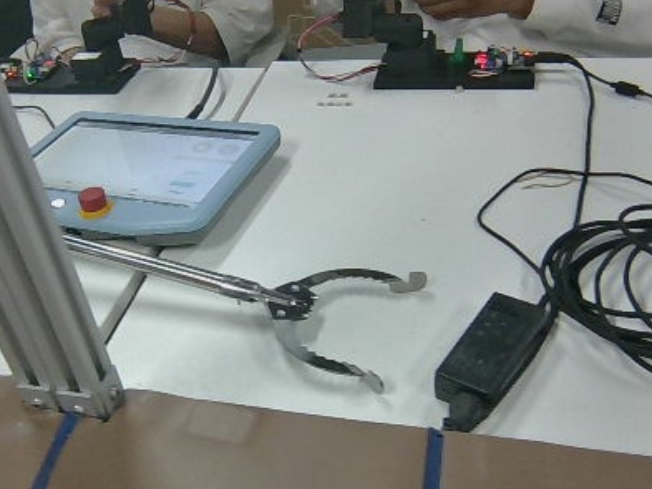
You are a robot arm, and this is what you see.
How far back from the lens is the spot at pixel column 249, row 186? I need it in millimetres. -> 866
Is the spot at pixel column 377, row 68 nearer than 2600 mm to the camera or not? Reply YES or NO. -> YES
I'd like to know the distance between the spot at pixel column 611, row 297 and the spot at pixel column 249, row 186. I need it in millimetres. -> 397
At what distance from the camera does the spot at pixel column 611, row 297 appear? I need it in millimetres. -> 665
Please estimate how far the spot at pixel column 261, row 241 lies from the spot at pixel column 377, row 68. I need it in millimetres. -> 380
Where along the depth axis is the spot at pixel column 493, row 335, counting from the camera? I need it in millimetres. -> 608
